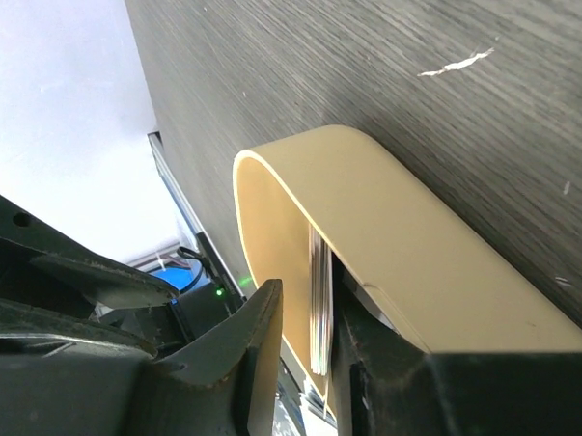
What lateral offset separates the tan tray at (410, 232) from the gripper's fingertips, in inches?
1.2 in right
